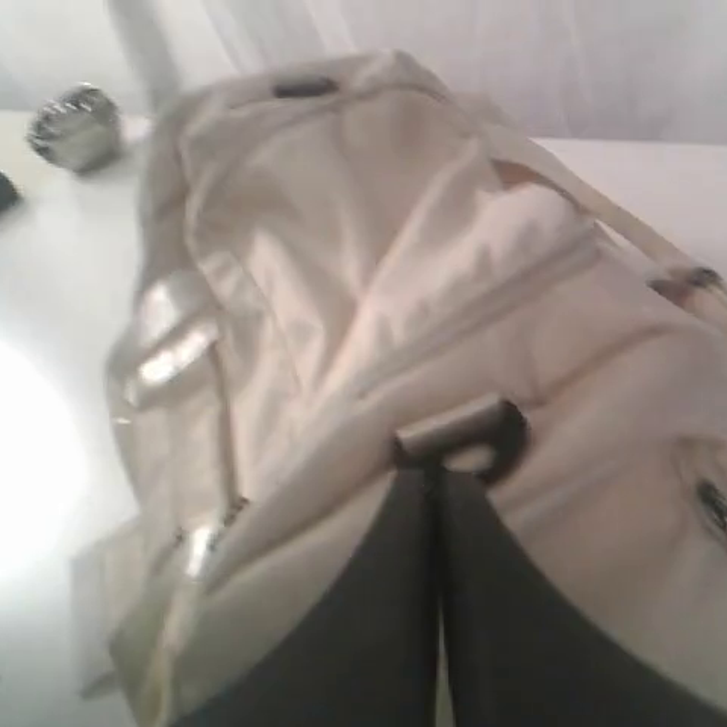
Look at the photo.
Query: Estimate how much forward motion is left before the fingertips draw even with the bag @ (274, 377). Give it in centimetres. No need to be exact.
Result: Looks like 27 cm.
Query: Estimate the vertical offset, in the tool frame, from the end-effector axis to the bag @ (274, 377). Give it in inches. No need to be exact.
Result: It's 4 in down in the gripper's frame.
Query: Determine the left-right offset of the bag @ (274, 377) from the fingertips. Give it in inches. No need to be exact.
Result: Just about 3 in to the left.
